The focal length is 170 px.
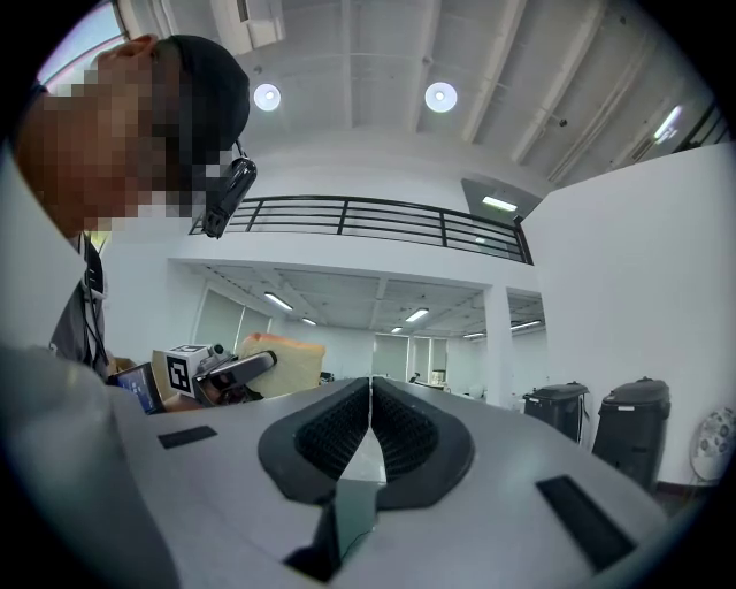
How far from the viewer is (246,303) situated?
182.69 inches

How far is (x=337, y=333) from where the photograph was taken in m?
7.048

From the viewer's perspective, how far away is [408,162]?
2981mm

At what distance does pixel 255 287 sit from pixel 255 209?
200.2 centimetres

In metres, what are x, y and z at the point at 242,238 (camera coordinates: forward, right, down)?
(2.174, -1.885, -0.805)

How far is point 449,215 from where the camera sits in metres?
2.584

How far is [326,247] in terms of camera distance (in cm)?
210.6

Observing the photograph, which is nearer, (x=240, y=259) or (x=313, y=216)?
(x=240, y=259)

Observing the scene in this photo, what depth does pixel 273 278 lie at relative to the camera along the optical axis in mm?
3016

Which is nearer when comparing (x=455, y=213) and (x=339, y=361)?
(x=455, y=213)

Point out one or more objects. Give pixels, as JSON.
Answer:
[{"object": "bread", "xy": [282, 359]}]

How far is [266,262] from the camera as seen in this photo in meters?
2.091

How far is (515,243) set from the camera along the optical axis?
8.134 ft

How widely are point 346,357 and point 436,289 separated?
200.51 inches

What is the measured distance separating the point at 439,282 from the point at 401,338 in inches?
214.73

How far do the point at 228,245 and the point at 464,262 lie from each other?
3.371 meters

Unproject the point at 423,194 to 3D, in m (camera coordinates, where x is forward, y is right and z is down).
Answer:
(2.855, 0.997, -1.796)

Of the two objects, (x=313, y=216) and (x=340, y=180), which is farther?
(x=340, y=180)
